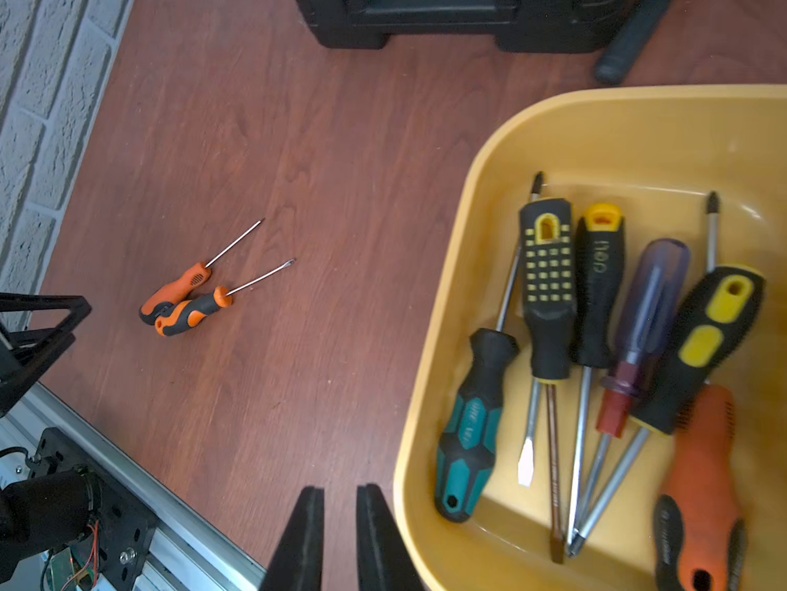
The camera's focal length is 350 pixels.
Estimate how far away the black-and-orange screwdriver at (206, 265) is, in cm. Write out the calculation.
True size ≈ 15.8 cm
Opposite edges: (141, 319), (263, 219)
Apparent size = √((263 - 141)² + (319 - 219)²) = 158 px
Distance = focal length × true size / apparent size = 350 × 15.8 / 158 = 35.0 cm
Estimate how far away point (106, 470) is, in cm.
36.8
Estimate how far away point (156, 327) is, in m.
0.346
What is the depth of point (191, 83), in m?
0.405
